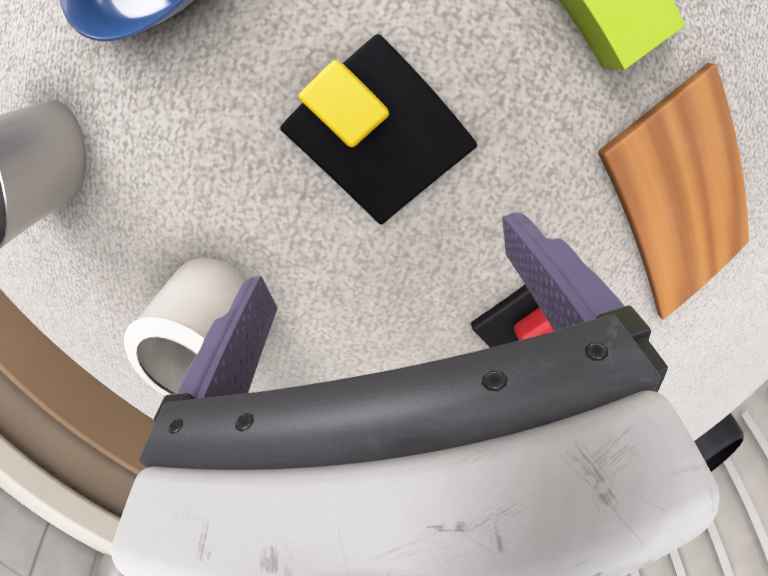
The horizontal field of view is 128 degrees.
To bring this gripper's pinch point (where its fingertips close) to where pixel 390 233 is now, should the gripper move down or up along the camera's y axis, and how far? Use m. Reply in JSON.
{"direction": "up", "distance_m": 0.029}

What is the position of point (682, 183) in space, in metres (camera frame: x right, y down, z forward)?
(0.257, -0.090, 0.208)

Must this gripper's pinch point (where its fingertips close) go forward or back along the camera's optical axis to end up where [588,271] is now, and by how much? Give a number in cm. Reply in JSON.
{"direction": "back", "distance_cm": 5.9}

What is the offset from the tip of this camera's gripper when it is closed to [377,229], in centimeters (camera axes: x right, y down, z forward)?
(-0.4, -3.2, 9.5)

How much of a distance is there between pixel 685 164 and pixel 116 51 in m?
0.460

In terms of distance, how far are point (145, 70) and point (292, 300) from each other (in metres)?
0.221

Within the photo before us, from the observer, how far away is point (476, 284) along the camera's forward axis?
0.901 feet

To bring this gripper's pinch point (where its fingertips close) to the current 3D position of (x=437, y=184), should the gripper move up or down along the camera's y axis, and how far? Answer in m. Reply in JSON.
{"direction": "up", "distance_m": 0.061}

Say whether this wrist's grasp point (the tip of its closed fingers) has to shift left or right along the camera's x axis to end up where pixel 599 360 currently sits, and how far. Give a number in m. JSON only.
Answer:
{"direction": "right", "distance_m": 0.040}

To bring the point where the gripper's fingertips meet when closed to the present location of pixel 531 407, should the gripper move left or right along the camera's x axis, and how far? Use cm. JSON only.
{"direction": "right", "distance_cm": 2.5}

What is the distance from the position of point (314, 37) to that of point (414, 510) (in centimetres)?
23.3

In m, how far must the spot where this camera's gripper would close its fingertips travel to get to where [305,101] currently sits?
0.100

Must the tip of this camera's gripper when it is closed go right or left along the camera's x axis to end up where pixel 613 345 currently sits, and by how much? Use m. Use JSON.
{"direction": "right", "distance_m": 0.044}

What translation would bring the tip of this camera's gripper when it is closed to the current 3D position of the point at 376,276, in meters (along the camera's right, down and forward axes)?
(-0.005, 0.002, 0.117)

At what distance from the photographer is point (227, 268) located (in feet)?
0.842

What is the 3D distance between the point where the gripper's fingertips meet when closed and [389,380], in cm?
9.2

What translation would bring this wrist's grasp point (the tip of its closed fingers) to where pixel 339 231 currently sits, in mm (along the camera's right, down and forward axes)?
(-32, -31, 95)

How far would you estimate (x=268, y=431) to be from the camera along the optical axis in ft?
0.199

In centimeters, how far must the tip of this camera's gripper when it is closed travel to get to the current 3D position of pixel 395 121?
10.7

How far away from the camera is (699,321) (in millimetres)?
310
